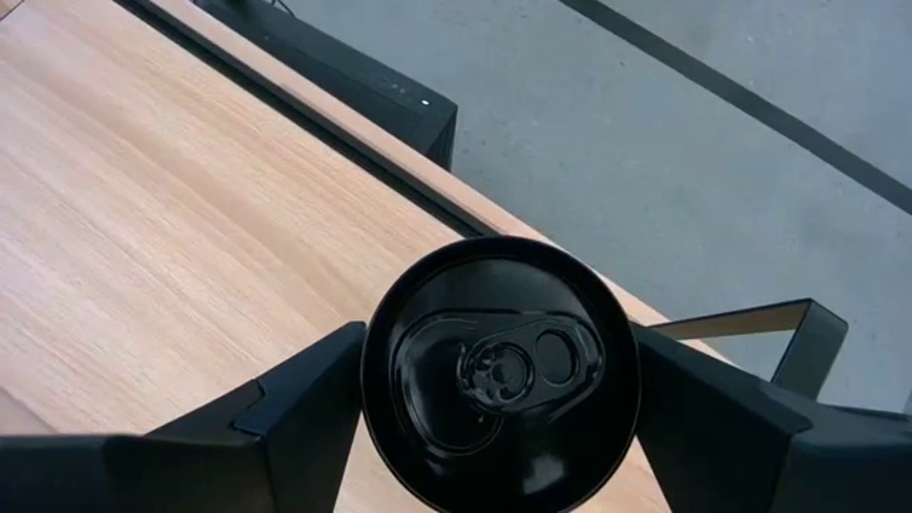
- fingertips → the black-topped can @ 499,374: 0.7 in
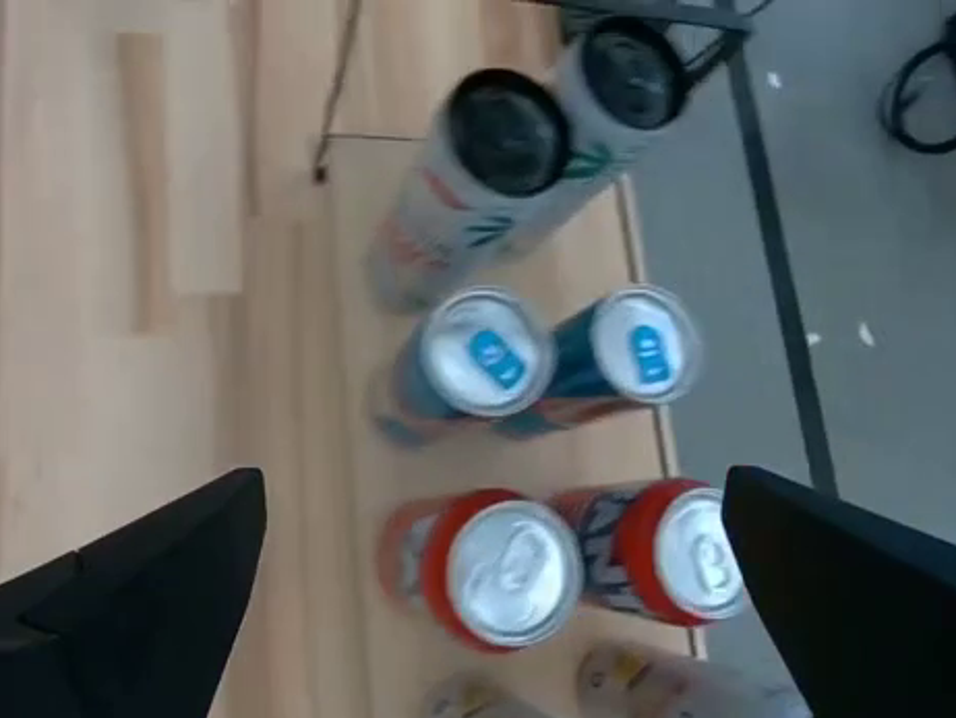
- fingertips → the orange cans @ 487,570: 6.2 in
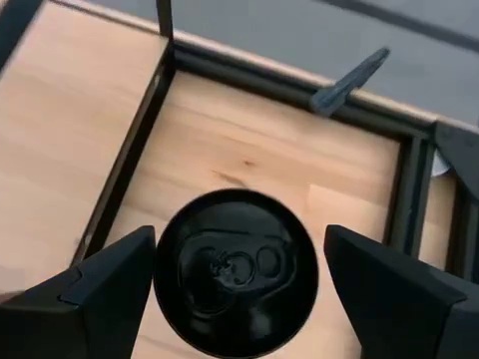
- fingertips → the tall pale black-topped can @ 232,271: 0.5 in
